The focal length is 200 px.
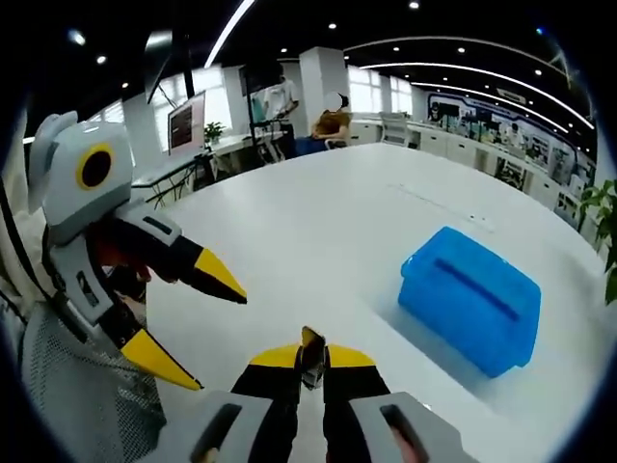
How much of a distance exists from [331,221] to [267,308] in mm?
196

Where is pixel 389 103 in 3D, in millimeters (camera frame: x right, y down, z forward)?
(2232, -4017, 4439)

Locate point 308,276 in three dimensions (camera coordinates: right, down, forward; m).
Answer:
(-0.003, 0.039, 0.256)

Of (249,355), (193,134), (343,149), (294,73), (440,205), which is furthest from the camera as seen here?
(294,73)

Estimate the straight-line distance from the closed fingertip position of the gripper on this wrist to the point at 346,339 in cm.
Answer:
7.2

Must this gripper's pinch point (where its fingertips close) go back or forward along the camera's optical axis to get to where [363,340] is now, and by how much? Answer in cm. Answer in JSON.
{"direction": "forward", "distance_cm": 5.4}

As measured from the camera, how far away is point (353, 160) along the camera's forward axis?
0.68m

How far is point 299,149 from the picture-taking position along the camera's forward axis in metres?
2.17

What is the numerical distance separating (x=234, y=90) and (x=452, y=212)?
183.85 inches

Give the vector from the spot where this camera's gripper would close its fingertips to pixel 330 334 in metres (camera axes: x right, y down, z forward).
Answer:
(0.015, 0.027, 0.064)

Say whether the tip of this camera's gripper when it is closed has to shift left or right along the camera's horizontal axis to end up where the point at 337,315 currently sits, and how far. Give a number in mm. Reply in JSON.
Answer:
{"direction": "right", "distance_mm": 24}

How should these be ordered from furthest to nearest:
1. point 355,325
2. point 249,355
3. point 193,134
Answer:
point 193,134, point 355,325, point 249,355

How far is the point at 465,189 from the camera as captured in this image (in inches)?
18.03

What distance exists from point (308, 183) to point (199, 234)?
0.987 ft

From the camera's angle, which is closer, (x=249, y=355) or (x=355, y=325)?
(x=249, y=355)

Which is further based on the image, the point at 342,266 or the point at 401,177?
the point at 401,177

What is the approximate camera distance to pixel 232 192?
20.96 inches

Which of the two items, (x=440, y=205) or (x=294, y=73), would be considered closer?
(x=440, y=205)

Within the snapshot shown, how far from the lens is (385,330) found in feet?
0.61

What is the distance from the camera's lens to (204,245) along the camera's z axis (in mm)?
334

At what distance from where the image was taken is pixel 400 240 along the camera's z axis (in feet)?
0.97

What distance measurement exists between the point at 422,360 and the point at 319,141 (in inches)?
88.77

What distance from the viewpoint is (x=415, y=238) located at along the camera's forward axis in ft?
0.98

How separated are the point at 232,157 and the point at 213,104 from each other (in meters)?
1.98

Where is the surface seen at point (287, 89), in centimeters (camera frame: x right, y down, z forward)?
(-30.8, -204.6, 208.5)

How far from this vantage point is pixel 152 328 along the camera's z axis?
0.19m

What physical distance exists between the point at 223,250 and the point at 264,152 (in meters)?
2.22
